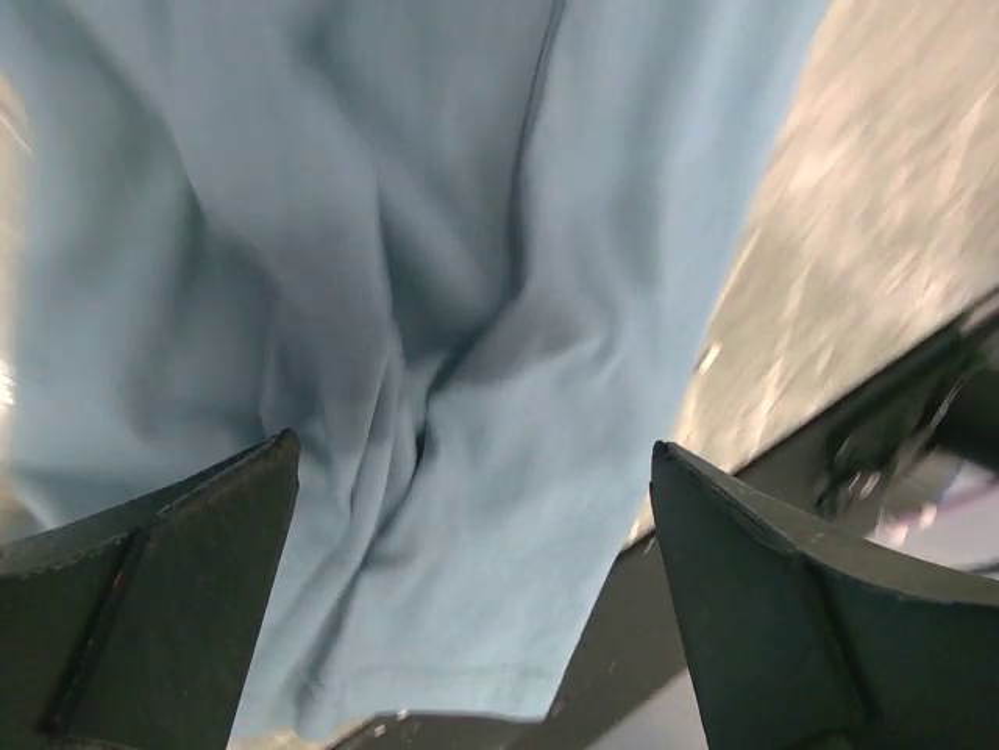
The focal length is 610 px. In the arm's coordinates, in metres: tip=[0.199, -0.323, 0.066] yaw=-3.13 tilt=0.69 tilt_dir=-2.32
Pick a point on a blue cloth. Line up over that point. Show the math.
Blue cloth: pixel (425, 235)
Spot straight below the gripper: (411, 392)
Offset right in the picture ≈ 0.006 m
Offset up in the picture ≈ 0.046 m
Picture right, in the arm's axes = (cos(yaw), sin(yaw)) = (cos(-3.13), sin(-3.13)) = (-1.000, -0.012)
Picture up, in the arm's axes = (-sin(yaw), cos(yaw)) = (0.012, -1.000)
Move = offset right × picture right + offset up × picture up = 0.006 × (-1.000, -0.012) + 0.046 × (0.012, -1.000) = (-0.005, -0.046) m
Target = tip + move = (0.199, -0.323) + (-0.005, -0.046) = (0.194, -0.369) m
Distance to move = √((-0.005)² + (-0.046)²) = 0.046 m
Lined up before the move (within 0.02 m)? 0.046 ≥ 0.02, so no
